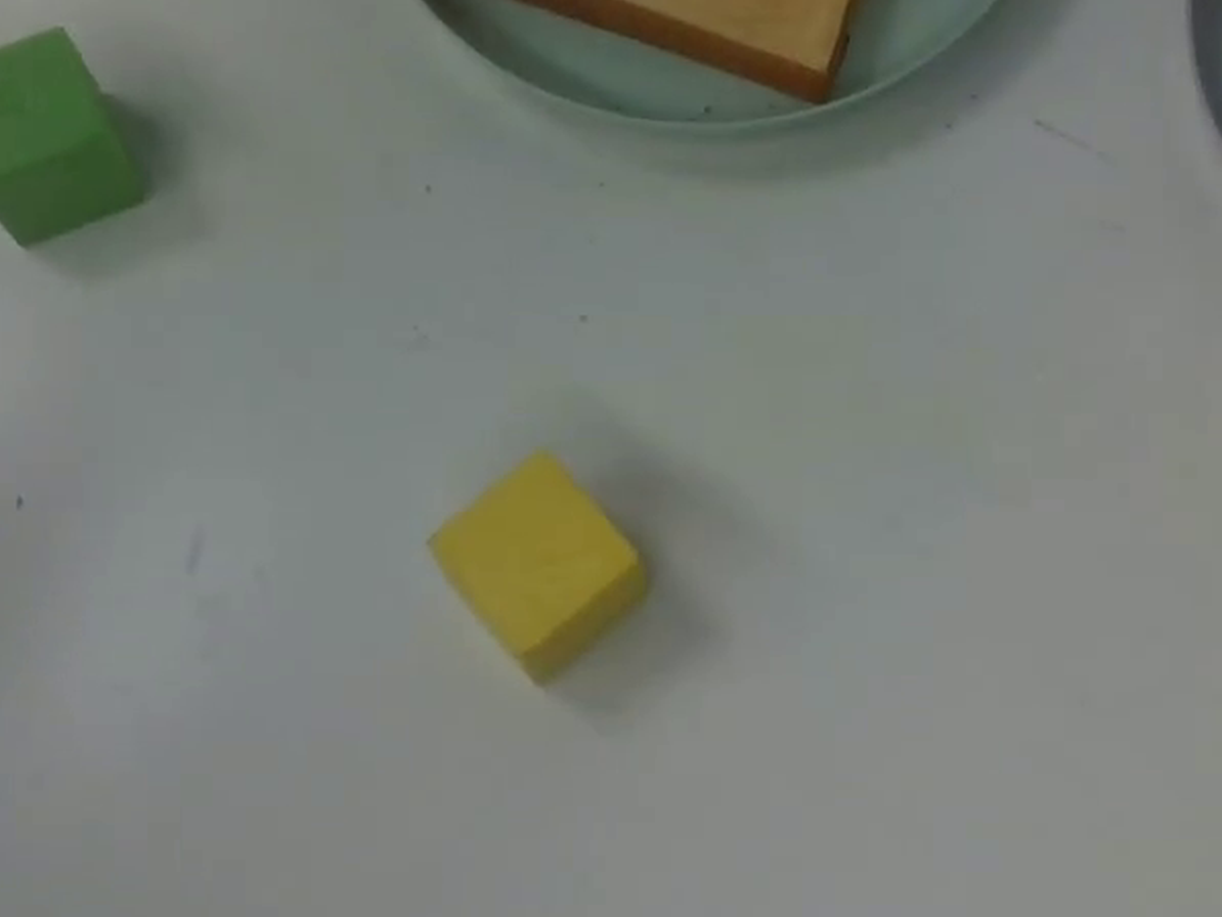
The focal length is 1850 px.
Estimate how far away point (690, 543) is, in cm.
47.1
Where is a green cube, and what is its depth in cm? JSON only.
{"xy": [37, 132], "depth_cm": 46.7}
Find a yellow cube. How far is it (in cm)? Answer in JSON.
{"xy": [539, 563], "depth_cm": 42.9}
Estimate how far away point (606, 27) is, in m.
0.51
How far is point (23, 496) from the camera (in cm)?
47.7
